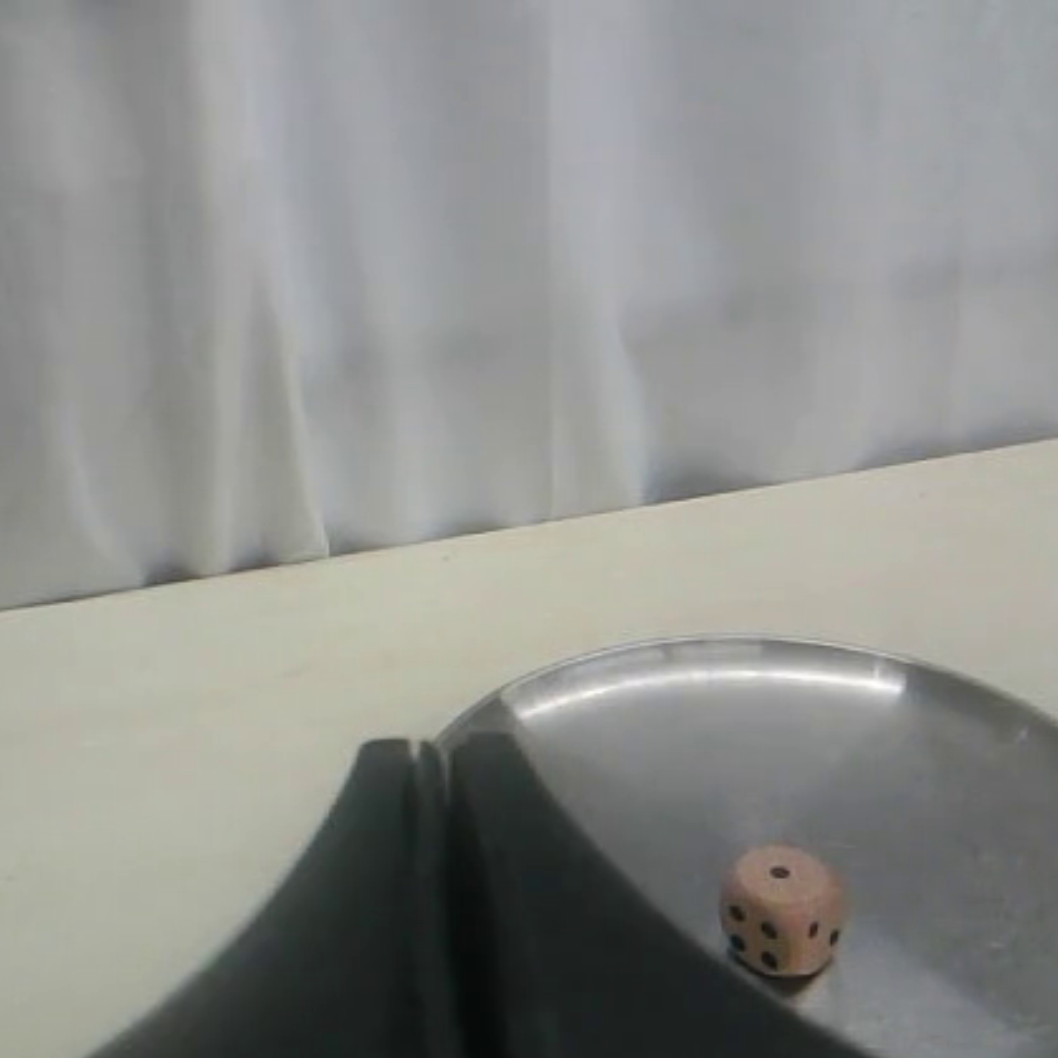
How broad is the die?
0.034 m
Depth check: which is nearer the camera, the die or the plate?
The die
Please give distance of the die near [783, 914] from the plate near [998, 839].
0.107 m
